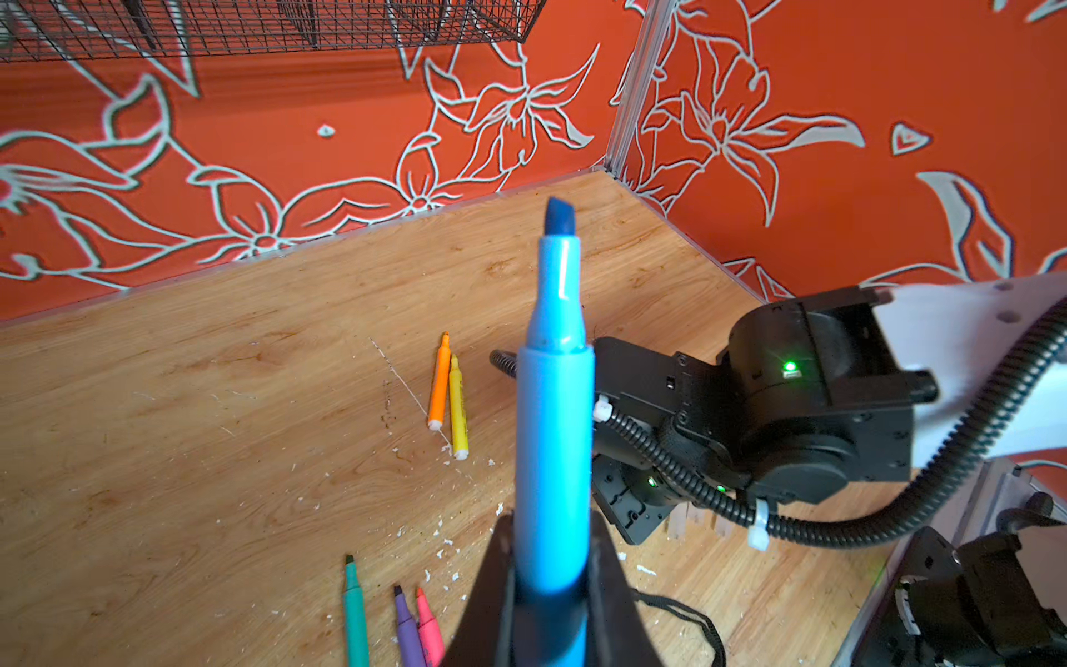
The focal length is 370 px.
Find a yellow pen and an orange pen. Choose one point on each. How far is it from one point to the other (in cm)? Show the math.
Yellow pen: pixel (453, 373), depth ≈ 44.3 cm
Orange pen: pixel (435, 420), depth ≈ 40.4 cm
Difference in the image plane ≈ 4.3 cm
Depth difference = 44.3 - 40.4 = 3.9 cm
Distance = √(difference in the image plane² + depth difference²) = √(4.3² + 3.9²) = 5.8 cm
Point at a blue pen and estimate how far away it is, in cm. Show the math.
Pixel: (553, 438)
Edges: (517, 431), (591, 433)
Span in the image = √((591 - 517)² + (433 - 431)²) = 74 px
True span ≈ 1.4 cm
Depth = focal length × true span / span in the image = 370 × 1.4 / 74 = 7.0 cm
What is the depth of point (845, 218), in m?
0.569
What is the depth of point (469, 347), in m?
0.484
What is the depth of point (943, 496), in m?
0.144
